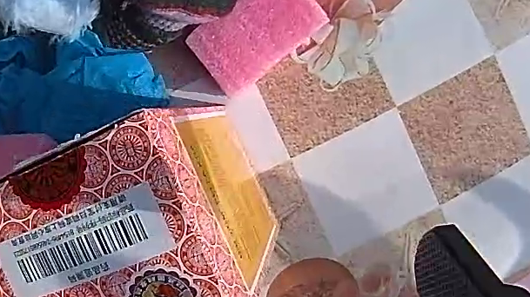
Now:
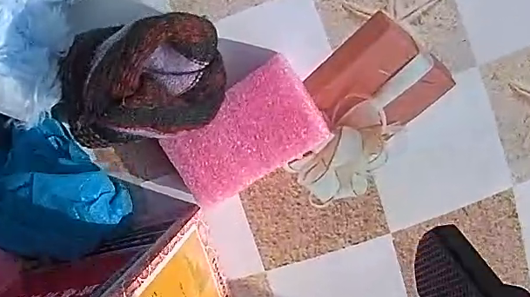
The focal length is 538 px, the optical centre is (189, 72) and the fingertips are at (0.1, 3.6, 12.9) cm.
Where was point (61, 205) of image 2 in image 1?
[110, 83]
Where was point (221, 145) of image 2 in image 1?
[240, 36]
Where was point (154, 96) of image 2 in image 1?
out of view
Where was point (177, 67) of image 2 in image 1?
out of view
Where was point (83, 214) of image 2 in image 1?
[130, 87]
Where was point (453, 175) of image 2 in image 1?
[440, 50]
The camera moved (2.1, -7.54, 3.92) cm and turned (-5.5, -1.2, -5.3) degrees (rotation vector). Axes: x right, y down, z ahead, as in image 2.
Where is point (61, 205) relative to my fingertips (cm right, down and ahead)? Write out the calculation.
In image 1: (110, 83)
Lens distortion: small
Corrected for the turn = (110, 83) rotated by (5.5, 1.2, 5.3) degrees = (123, 25)
Shift in y = 25 - 205 = -180 px
Pixels from centre = 25 - 72 = -47 px
Depth = (focal length * move down - pixels from centre * move ahead) / shift = (538 * (-7.54) - (-47) * 3.92) / (-180) = (-4056.52 - (-184.24)) / (-180) = -3872.28 / (-180) = 21.5 cm
Right of the camera: about -5.4 cm
Down from the camera: about 5.6 cm
Offset = (right, down, depth) - fingertips = (-5.4, 5.6, 21.5) - (0.1, 3.6, 12.9) = (-5.5, 2.0, 8.6) cm
Would the fingertips close on that exact spot? no
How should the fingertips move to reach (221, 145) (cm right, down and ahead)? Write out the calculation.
In image 1: (240, 36)
Lens distortion: small
Corrected for the turn = (240, 36) rotated by (5.5, 1.2, 5.3) degrees = (258, -11)
Shift in y = -11 - 145 = -156 px
Pixels from centre = -11 - 72 = -83 px
Depth = (focal length * move down - pixels from centre * move ahead) / shift = (538 * (-7.54) - (-83) * 3.92) / (-156) = (-4056.52 - (-325.36)) / (-156) = -3731.16 / (-156) = 23.9 cm
Right of the camera = (x - centre x) * depth / focal length = (221 - 189) * 23.9 / 538 = 1.4 cm
Down from the camera = (y - centre y) * depth / focal length = (145 - 72) * 23.9 / 538 = 3.2 cm
Offset = (right, down, depth) - fingertips = (1.4, 3.2, 23.9) - (0.1, 3.6, 12.9) = (1.3, -0.4, 11.0) cm
Would the fingertips close on that exact spot? no
